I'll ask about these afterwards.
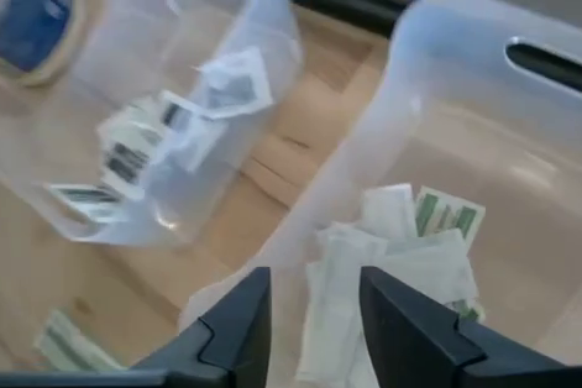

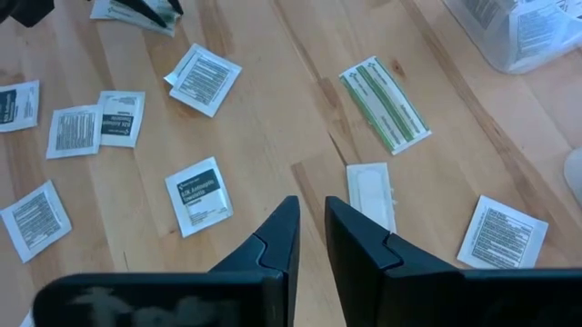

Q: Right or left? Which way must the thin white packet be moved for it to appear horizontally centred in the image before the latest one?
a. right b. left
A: b
